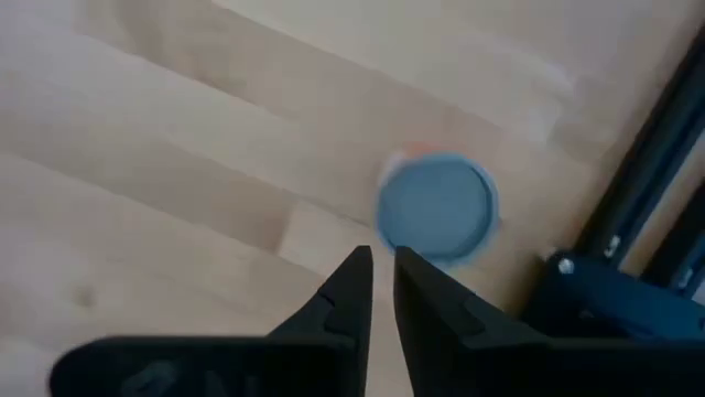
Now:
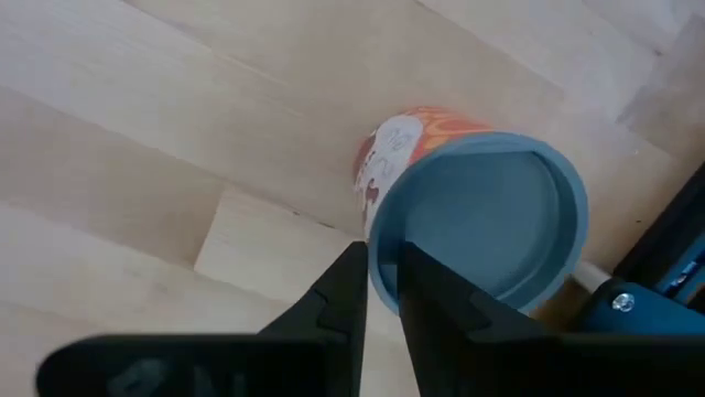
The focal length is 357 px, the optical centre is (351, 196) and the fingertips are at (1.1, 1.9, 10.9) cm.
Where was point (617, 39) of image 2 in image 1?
[532, 93]
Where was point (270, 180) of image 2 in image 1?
[323, 195]
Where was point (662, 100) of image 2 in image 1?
[573, 128]
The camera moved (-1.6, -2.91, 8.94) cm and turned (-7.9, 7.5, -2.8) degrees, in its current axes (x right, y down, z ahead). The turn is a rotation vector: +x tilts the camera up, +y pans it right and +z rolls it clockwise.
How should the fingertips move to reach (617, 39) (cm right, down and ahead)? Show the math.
In image 1: (532, 93)
Lens distortion: small
With the camera's turn undone = (532, 93) rotated by (7.9, -7.5, 2.8) degrees = (489, 53)
Disparity in x = 489 − 617 = -128 px
Pixels from centre = 489 − 351 = 138 px
Depth = (focal length × move right − pixels from centre × move ahead) / disparity = (357 × (-1.6) − 138 × 8.94) / (-128) = (-571.2 − 1233.72) / (-128) = -1804.92 / (-128) = 14.1 cm
Right of the camera = (x − centre x) × depth / focal length = (617 − 351) × 14.1 / 357 = 10.5 cm
Down from the camera = (y − centre y) × depth / focal length = (39 − 196) × 14.1 / 357 = -6.2 cm
Offset = (right, down, depth) − fingertips = (10.5, -6.2, 14.1) − (1.1, 1.9, 10.9) = (9.4, -8.1, 3.2) cm
Between the fingers? no
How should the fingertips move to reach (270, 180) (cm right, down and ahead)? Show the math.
In image 1: (323, 195)
Lens distortion: small
With the camera's turn undone = (323, 195) rotated by (7.9, -7.5, 2.8) degrees = (276, 142)
Disparity in y = 142 − 180 = -38 px
Pixels from centre = 142 − 196 = -54 px
Depth = (focal length × move down − pixels from centre × move ahead) / disparity = (357 × (-2.91) − (-54) × 8.94) / (-38) = (-1038.87 − (-482.76)) / (-38) = -556.11 / (-38) = 14.6 cm
Right of the camera = (x − centre x) × depth / focal length = (270 − 351) × 14.6 / 357 = -3.3 cm
Down from the camera = (y − centre y) × depth / focal length = (180 − 196) × 14.6 / 357 = -0.7 cm
Offset = (right, down, depth) − fingertips = (-3.3, -0.7, 14.6) − (1.1, 1.9, 10.9) = (-4.4, -2.6, 3.7) cm
Between the fingers? no
